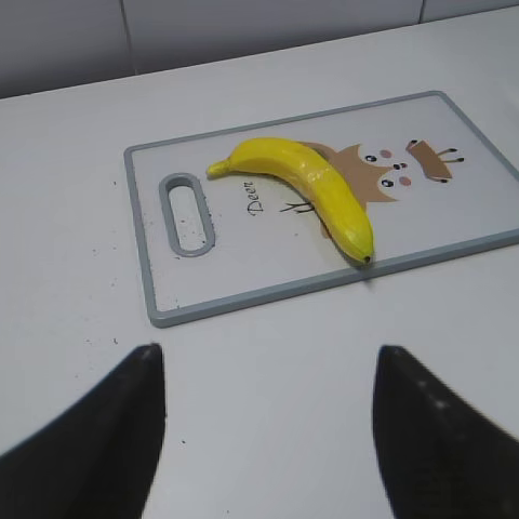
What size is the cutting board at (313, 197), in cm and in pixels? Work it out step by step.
Physical span: about 35.6 cm
Edges: (138, 239), (499, 153)
Span in the image = sqrt((499 - 138)^2 + (239 - 153)^2) = 371 px
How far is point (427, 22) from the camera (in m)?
0.743
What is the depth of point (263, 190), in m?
0.499
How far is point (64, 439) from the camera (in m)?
0.080
